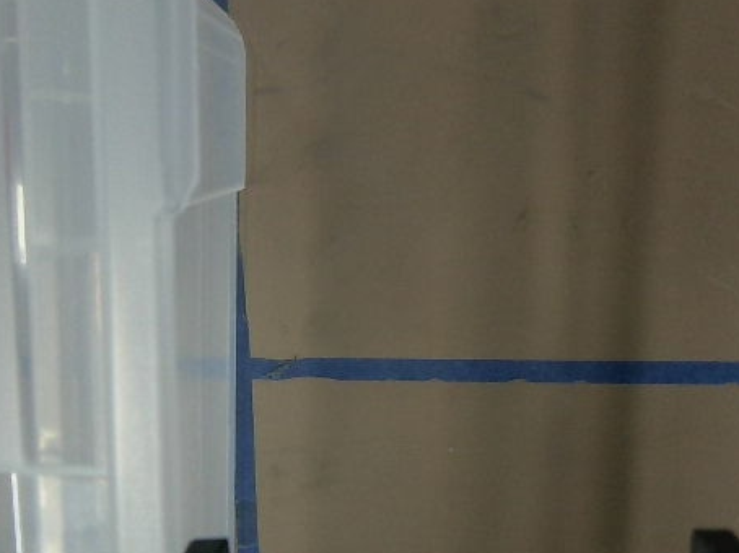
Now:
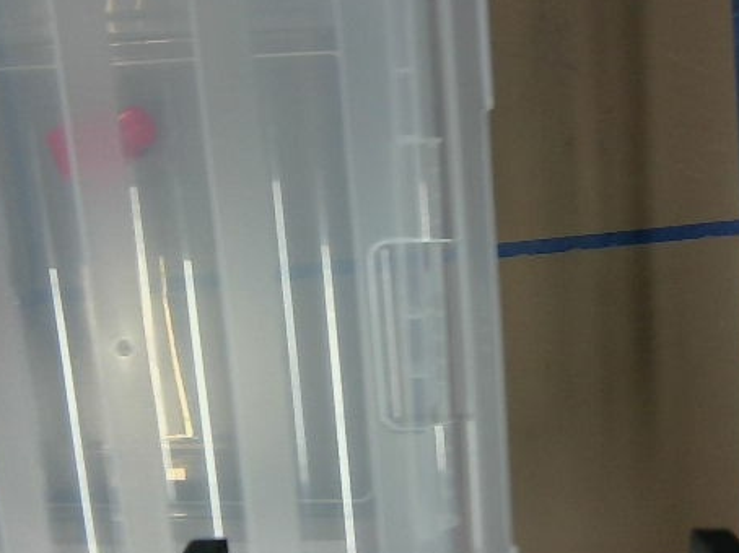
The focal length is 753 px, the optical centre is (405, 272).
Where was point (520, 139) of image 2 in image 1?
[446, 201]
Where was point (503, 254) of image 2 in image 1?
[404, 376]
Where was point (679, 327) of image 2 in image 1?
[673, 516]
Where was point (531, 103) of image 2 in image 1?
[468, 147]
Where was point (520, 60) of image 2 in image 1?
[455, 78]
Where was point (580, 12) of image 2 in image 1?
[558, 7]
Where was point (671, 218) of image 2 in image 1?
[676, 348]
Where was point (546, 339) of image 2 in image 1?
[464, 507]
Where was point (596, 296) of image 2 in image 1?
[547, 454]
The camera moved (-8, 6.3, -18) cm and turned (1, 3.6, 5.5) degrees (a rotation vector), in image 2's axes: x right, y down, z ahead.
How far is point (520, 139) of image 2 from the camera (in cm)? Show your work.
Match in image 1: (446, 201)
Lens distortion: small
Corrected for the turn = (446, 201) rotated by (-1, -3.6, -5.5) degrees = (392, 213)
Shift in x = 392 - 520 = -128 px
Pixels from centre = 392 - 405 = -13 px
Depth = (focal length * move right - pixels from centre * move ahead) / shift = (753 * (-8) - (-13) * (-18)) / (-128) = (-6024 - 234) / (-128) = -6258 / (-128) = 48.9 cm
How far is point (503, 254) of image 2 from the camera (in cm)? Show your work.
Match in image 1: (404, 376)
Lens distortion: small
Corrected for the turn = (404, 376) rotated by (-1, -3.6, -5.5) degrees = (367, 391)
Shift in y = 391 - 254 = 137 px
Pixels from centre = 391 - 272 = 119 px
Depth = (focal length * move down - pixels from centre * move ahead) / shift = (753 * 6.3 - 119 * (-18)) / 137 = (4743.9 - (-2142)) / 137 = 6885.9 / 137 = 50.3 cm
